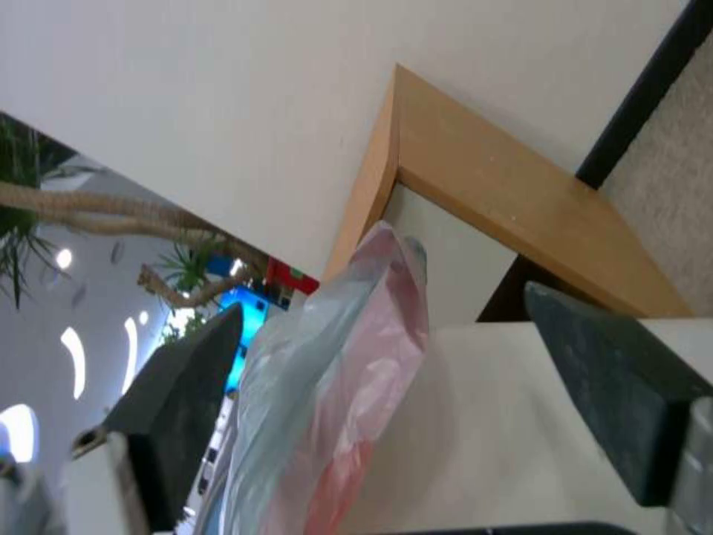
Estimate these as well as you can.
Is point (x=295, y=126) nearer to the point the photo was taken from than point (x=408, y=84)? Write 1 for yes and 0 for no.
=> 0
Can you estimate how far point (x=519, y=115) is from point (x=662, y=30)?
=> ~24.1 centimetres
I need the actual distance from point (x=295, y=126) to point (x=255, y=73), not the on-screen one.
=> ~10.4 centimetres
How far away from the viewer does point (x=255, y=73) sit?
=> ~70.0 centimetres
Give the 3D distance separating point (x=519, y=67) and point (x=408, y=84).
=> ~23.3 centimetres
